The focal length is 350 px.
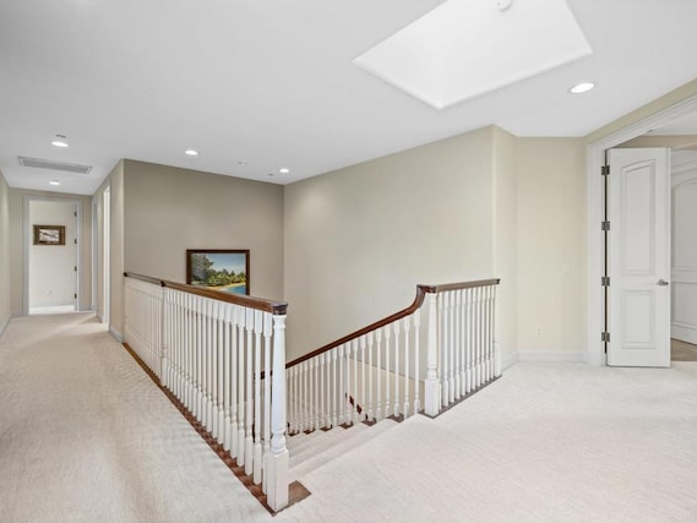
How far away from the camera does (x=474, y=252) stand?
3.81m

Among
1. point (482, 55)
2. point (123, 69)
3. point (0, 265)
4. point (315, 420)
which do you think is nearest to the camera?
point (123, 69)

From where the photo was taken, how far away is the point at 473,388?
10.5 feet

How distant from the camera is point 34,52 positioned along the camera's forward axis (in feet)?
7.22

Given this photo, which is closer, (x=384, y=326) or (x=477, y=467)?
(x=477, y=467)

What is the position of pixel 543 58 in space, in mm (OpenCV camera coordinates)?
(1406, -1472, 2589)

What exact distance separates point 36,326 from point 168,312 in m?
4.35

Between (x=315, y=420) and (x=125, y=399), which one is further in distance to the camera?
(x=315, y=420)

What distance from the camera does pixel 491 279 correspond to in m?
3.54

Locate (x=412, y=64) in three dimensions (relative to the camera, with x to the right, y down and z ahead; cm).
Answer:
(52, -161, 289)

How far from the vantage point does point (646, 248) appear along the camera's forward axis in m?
3.78

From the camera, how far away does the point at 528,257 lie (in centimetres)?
407

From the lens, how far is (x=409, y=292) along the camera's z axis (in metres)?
4.51

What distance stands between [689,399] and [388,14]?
146 inches

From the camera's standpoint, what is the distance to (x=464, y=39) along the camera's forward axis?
9.98 ft

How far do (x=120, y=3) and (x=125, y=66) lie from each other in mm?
717

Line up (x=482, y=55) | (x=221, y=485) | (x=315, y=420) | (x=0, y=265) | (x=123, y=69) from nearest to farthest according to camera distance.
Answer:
(x=221, y=485) → (x=123, y=69) → (x=482, y=55) → (x=315, y=420) → (x=0, y=265)

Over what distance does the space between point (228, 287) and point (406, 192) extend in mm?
3307

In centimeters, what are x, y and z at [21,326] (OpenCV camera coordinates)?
(-539, 107, 558)

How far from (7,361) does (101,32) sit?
12.4 ft

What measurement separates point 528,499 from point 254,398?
1.51 m

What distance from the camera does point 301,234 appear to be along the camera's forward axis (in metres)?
6.25

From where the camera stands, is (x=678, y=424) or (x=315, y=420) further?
(x=315, y=420)
